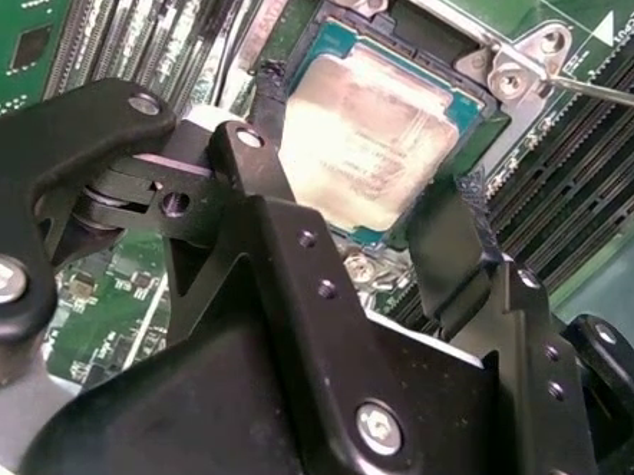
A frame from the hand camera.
**Question:** Estimate the distance from the camera to the point at (x=322, y=109). Round it. Reply in plain English.
**Answer:** It's roughly 14 cm from the lens.

**Question:** Distance of the point at (x=352, y=366) from the lens? Round it. Reply in plain English.
**Answer:** The point at (x=352, y=366) sits about 7 cm away.

**Question:** Guess how far the point at (x=235, y=106) is from the lens. Round it. Reply in plain English.
**Answer:** The point at (x=235, y=106) sits about 15 cm away.

**Question:** How far from the camera would you say the point at (x=458, y=139) is? Round it. Reply in plain English.
**Answer:** Roughly 15 cm.

**Question:** Find the distance between the point at (x=535, y=195) and the camera. Round it. Reply in plain English.
**Answer:** It's 16 cm away.

